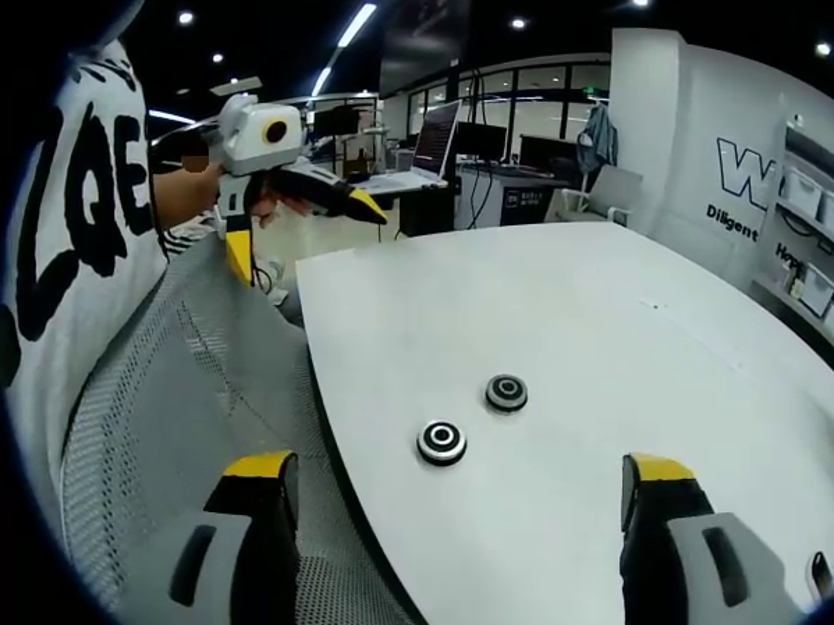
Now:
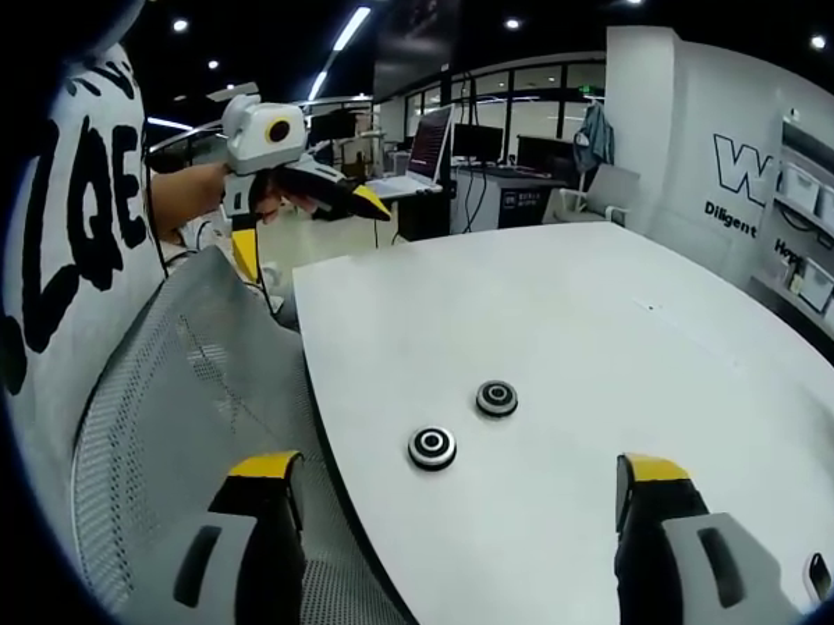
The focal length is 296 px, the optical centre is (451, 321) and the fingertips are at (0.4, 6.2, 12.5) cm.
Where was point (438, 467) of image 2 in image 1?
[448, 462]
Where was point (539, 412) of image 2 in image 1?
[548, 408]
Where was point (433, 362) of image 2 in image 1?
[440, 356]
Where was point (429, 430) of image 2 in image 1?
[439, 424]
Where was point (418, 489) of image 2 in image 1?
[426, 484]
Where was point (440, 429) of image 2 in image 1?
[450, 423]
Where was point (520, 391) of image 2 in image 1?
[529, 386]
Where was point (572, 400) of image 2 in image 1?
[580, 396]
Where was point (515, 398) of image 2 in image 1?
[525, 393]
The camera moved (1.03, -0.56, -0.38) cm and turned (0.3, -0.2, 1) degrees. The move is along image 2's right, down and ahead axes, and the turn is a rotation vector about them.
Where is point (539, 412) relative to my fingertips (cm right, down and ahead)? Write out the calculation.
In image 1: (548, 408)
Lens distortion: small
With the camera's turn undone = (548, 408) rotated by (-0.3, 0.2, -1) degrees = (551, 408)
Shift in x = 551 - 539 = 12 px
Pixels from centre = 551 - 451 = 100 px
Depth = (focal length * move right - pixels from centre * move ahead) / shift = (296 * 1.03 - 100 * (-0.38)) / 12 = (304.88 - (-38)) / 12 = 342.88 / 12 = 28.6 cm
Right of the camera ≈ 9.1 cm
Down from the camera ≈ 9.5 cm
Offset = (right, down, depth) - fingertips = (9.1, 9.5, 28.6) - (0.4, 6.2, 12.5) = (8.7, 3.3, 16.1) cm
Between the fingers? no
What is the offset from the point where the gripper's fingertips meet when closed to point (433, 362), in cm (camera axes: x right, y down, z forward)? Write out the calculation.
In image 1: (440, 356)
Lens distortion: small
With the camera's turn undone = (440, 356) rotated by (-0.3, 0.2, -1) degrees = (442, 358)
Shift in x = 442 - 433 = 9 px, too small to triangulate
Depth ≈ 35.1 cm
Right of the camera = (x - centre x) * depth / focal length = (433 - 451) * 35.1 / 296 = -2.1 cm
Down from the camera = (y - centre y) * depth / focal length = (362 - 321) * 35.1 / 296 = 4.9 cm
Offset = (right, down, depth) - fingertips = (-2.1, 4.9, 35.1) - (0.4, 6.2, 12.5) = (-2.5, -1.3, 22.6) cm
Between the fingers? no
